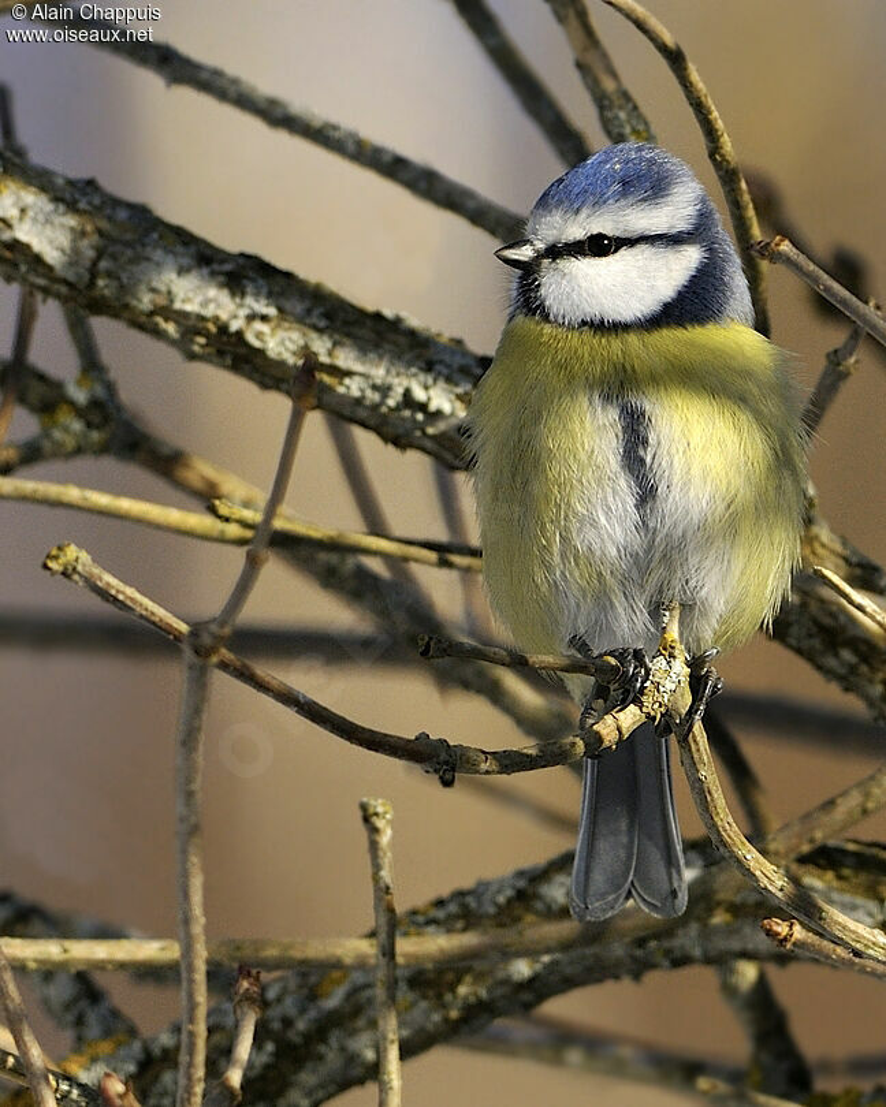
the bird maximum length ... 12.4 cm
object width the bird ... 5.3 cm
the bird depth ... 33.6 cm
